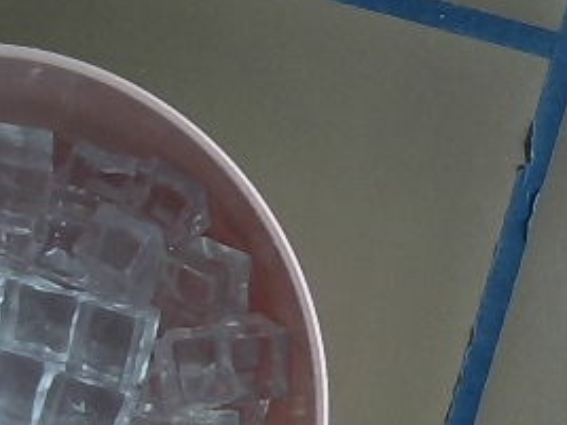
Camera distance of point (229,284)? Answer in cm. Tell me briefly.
Looking through the camera, point (229,284) is about 31.7 centimeters away.

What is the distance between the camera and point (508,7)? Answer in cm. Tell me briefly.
The distance between the lens and point (508,7) is 36.1 centimeters.

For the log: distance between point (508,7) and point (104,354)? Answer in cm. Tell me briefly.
distance from point (508,7) to point (104,354) is roughly 18.9 centimeters

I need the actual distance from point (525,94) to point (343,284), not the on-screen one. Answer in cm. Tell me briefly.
Straight-line distance, point (525,94) to point (343,284): 9.5 centimeters.

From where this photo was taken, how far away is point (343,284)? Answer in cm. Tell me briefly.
Point (343,284) is at a depth of 35.7 centimeters.

